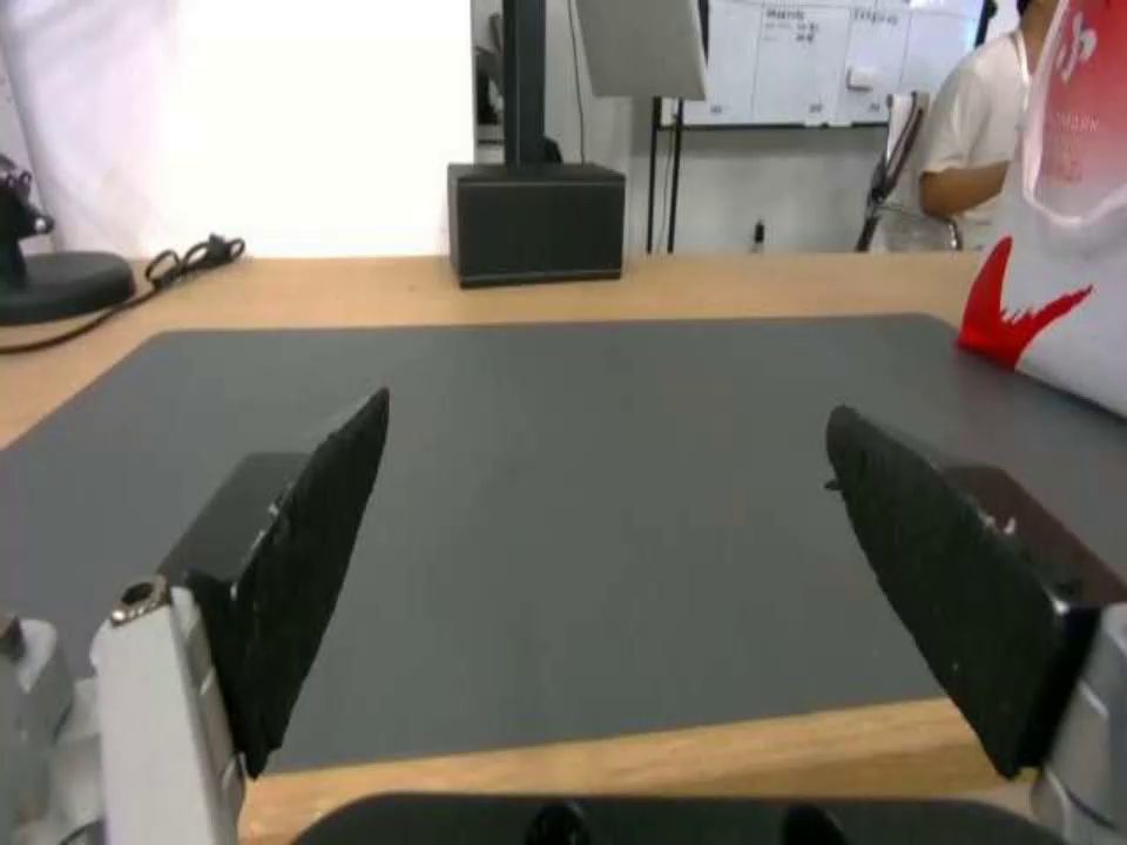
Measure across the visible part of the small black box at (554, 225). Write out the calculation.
Actual span ≈ 20.4 cm
Endpoints: (450, 225), (622, 225)
Span in pixels = 622 - 450 = 172 px
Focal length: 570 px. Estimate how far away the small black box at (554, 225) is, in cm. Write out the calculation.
Distance = focal length · actual span / span in pixels = 570 · 20.4 / 172 = 67.6 cm
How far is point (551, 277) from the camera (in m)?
0.69
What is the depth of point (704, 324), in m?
0.59
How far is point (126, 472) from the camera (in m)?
0.35
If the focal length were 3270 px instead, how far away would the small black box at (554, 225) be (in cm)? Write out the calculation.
Distance = focal length · actual span / span in pixels = 3270 · 20.4 / 172 = 387.8 cm
